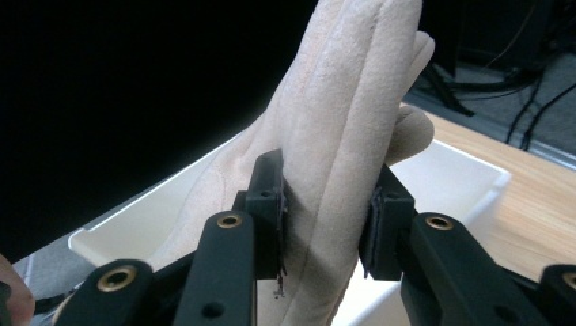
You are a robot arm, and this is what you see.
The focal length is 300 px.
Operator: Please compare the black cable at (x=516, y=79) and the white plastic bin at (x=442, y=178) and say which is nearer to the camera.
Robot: The white plastic bin.
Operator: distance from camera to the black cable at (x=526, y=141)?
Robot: 43.7 inches.
